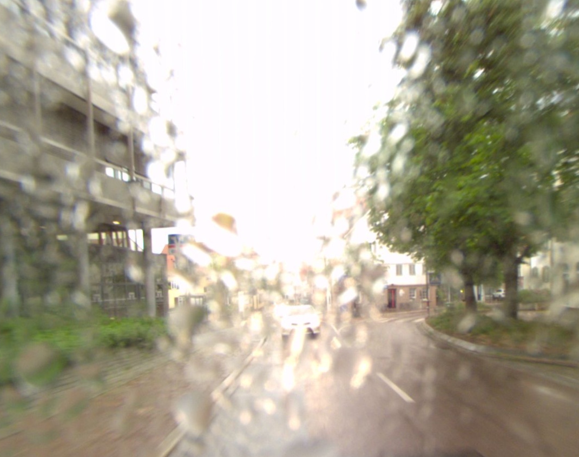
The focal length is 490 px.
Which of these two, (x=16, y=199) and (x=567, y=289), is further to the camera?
(x=567, y=289)

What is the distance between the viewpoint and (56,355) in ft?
26.9

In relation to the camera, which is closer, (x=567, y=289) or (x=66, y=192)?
(x=66, y=192)

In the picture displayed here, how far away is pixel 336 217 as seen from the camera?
6696 centimetres

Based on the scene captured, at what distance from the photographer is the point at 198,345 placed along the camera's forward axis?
1749 centimetres

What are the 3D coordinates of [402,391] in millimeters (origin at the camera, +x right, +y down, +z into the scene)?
(1918, 2754, 7917)

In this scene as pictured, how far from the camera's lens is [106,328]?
42.5 ft

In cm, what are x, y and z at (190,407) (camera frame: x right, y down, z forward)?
(-160, 289, 764)

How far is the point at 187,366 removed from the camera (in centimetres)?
1255

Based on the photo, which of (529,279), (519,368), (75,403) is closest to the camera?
(75,403)

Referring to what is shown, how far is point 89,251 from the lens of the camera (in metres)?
22.4

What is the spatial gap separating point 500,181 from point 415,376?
8.39 m

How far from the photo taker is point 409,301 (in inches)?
2141

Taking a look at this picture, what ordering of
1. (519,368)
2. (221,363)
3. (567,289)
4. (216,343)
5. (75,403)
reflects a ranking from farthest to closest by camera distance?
(567,289) → (216,343) → (221,363) → (519,368) → (75,403)

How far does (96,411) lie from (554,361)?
30.9 ft

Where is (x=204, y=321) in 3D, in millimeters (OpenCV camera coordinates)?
(-4669, 5207, 26797)

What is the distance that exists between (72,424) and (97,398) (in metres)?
1.73

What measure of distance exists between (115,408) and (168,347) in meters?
6.53

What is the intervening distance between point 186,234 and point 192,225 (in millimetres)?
780

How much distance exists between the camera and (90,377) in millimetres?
9167

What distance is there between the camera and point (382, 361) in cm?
1188

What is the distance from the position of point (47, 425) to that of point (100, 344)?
3721 millimetres

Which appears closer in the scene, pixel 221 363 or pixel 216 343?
pixel 221 363
